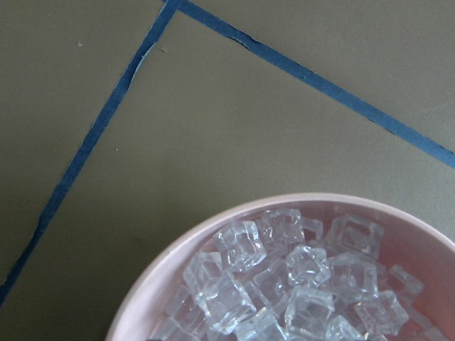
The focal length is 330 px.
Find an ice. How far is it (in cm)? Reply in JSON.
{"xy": [242, 250], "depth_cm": 19.2}
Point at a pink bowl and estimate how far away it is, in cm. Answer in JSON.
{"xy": [413, 245], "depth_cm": 17.4}
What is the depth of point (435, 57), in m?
0.25
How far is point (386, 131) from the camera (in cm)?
24.9
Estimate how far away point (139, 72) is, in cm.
25.2
